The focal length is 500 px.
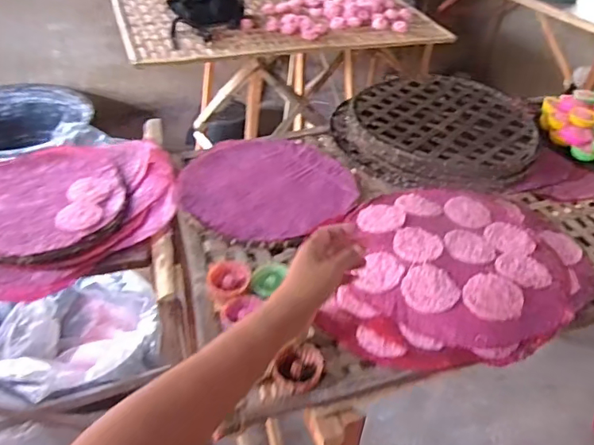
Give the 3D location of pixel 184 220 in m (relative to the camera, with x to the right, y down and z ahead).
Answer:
(-0.203, -0.004, 0.900)

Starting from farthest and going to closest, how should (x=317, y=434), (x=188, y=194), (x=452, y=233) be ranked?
(x=188, y=194) → (x=452, y=233) → (x=317, y=434)

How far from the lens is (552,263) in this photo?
81.3 centimetres

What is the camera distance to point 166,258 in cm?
93.5

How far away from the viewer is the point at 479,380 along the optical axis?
177.9 centimetres

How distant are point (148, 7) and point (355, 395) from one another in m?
1.85

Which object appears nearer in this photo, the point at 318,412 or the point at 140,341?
the point at 318,412

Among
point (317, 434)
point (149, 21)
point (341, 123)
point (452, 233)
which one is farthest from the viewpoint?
point (149, 21)

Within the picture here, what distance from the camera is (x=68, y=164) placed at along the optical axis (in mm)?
1106

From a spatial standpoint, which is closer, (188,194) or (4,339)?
(188,194)

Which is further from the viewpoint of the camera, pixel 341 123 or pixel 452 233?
pixel 341 123

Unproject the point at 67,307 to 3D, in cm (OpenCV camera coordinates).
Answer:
(-85.5, 31.4, 185.2)

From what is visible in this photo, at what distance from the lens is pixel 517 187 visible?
1.03 meters

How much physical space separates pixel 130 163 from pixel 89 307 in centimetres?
95.5

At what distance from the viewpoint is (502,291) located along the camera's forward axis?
0.73m

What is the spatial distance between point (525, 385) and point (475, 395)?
19.1 centimetres

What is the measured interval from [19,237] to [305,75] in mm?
1805

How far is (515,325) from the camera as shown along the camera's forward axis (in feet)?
2.28

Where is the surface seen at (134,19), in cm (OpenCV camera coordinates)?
(-61.4, -76.7, 188.3)

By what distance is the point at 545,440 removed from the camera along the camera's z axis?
1.69m

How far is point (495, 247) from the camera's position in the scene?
32.25 inches

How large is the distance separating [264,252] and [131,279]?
1.08 metres

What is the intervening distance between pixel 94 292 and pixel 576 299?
5.314ft
